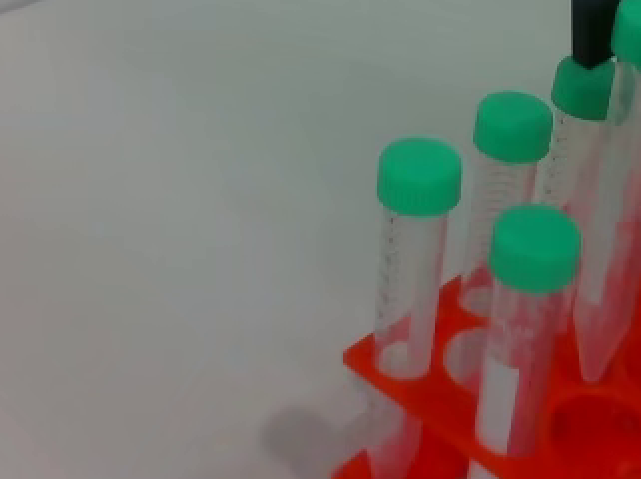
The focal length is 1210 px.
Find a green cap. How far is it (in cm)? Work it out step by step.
Pixel: (536, 252)
Edges: (492, 249), (580, 249)
Span in pixels = 580 − 492 = 88 px
Physical span ≈ 2.0 cm
Distance = focal length × physical span ÷ span in pixels = 1210 × 2.0 ÷ 88 = 27.5 cm
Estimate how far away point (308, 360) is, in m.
0.407
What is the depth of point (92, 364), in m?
0.393
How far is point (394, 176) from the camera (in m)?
0.299
